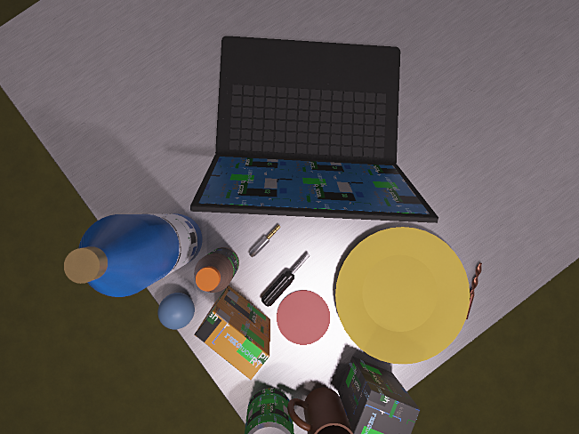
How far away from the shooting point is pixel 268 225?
634 millimetres

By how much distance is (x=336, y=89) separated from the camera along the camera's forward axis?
24.61 inches

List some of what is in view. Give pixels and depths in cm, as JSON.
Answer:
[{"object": "can", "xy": [269, 430], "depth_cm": 52.7}, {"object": "box", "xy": [377, 405], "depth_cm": 52.3}, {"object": "bottle", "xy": [216, 269], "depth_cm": 48.3}, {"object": "plate", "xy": [402, 295], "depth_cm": 64.2}]

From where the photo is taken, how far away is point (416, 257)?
64.2 centimetres

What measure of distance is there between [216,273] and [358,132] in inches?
13.34

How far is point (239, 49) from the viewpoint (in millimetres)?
617

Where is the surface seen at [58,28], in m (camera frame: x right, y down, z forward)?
(-0.395, -0.321, 0.614)

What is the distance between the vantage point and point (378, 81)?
0.628 m

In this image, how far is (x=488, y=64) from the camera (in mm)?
650

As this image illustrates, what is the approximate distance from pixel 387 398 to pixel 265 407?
18.1 centimetres

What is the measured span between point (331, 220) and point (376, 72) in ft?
0.874

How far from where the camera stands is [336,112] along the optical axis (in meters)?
0.626

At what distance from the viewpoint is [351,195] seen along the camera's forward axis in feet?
1.664

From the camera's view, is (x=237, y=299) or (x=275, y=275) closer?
(x=237, y=299)

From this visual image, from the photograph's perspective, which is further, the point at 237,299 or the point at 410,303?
the point at 410,303

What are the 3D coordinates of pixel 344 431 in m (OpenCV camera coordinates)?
(0.086, 0.335, 0.595)

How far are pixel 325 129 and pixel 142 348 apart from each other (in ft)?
3.627
